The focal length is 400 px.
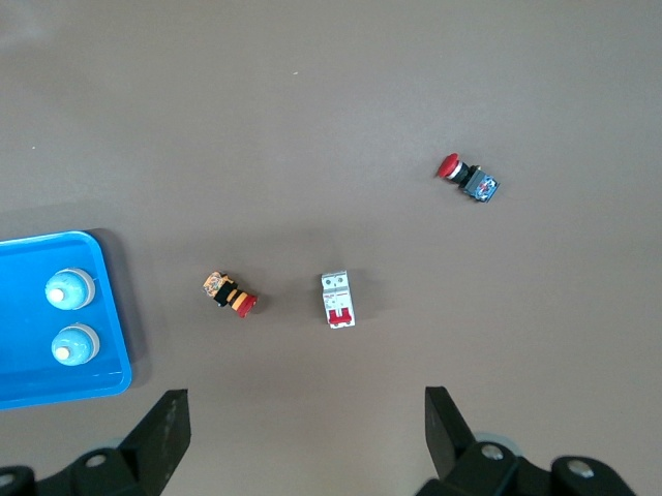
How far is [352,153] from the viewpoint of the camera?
57.7 centimetres

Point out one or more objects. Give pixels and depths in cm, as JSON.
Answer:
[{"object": "white switch", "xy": [337, 301], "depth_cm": 55.0}]

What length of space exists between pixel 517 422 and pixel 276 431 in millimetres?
393

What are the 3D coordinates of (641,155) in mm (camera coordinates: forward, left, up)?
(562, -437, 134)

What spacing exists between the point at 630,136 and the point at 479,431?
498mm

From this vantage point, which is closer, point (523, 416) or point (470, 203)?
point (470, 203)

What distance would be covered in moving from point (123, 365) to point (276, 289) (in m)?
0.264

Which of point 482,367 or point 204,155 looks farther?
point 482,367

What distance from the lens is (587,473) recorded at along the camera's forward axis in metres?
0.092

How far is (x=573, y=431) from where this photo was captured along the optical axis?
2.104ft

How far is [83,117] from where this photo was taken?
1.909 feet

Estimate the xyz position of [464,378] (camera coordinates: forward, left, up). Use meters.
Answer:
(0.632, -0.209, -0.205)

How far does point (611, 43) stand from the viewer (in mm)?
538

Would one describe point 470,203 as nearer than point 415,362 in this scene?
Yes

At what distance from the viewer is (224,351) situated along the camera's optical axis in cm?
63.8

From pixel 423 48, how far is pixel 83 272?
60.2cm

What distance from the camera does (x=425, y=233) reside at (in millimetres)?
594

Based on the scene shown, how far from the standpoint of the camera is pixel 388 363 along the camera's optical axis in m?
0.632
